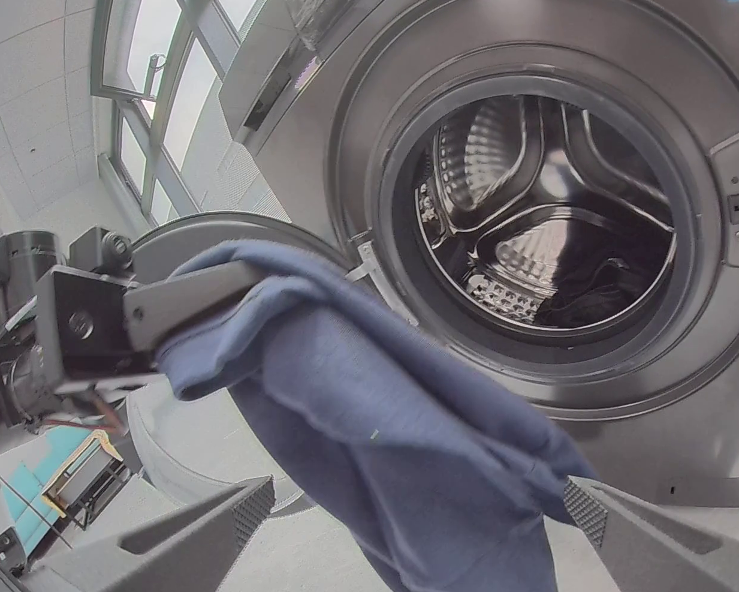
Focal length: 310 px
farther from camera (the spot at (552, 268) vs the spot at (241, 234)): spot at (552, 268)
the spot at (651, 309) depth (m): 0.234
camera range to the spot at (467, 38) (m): 0.192
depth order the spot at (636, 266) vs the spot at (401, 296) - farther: spot at (401, 296)
